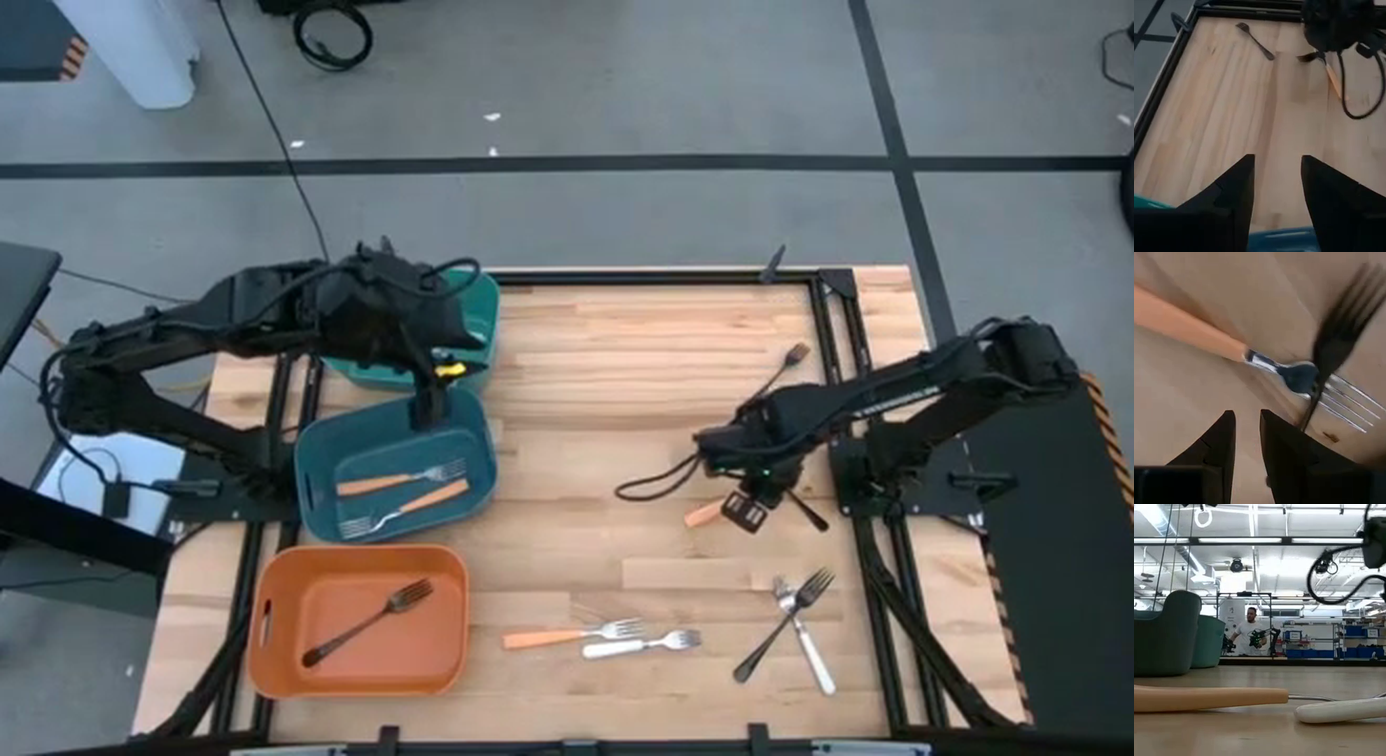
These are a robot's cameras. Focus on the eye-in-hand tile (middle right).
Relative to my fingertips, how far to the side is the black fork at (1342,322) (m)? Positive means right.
+0.053
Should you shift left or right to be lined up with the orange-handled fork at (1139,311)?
left
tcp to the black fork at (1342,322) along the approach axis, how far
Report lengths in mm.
33
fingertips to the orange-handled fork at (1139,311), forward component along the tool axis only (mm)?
24
